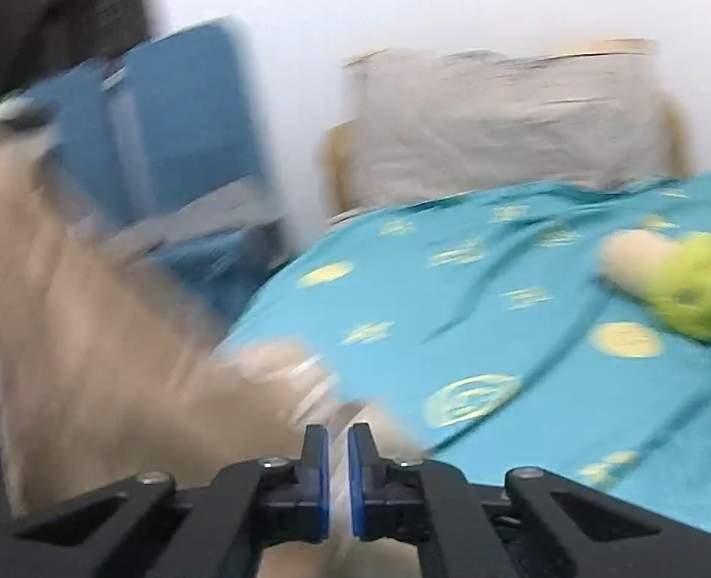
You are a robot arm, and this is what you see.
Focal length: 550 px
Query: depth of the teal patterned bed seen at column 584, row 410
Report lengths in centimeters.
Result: 41.5 centimeters
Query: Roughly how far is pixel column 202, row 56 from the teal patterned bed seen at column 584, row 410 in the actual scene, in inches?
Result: 50.6 inches
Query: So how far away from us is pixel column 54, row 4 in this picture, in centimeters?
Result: 144.3 centimeters
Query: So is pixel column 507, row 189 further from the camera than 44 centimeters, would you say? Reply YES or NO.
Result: YES
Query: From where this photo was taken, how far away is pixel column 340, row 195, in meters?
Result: 1.250 meters
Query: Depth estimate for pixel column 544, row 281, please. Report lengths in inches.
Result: 26.2 inches
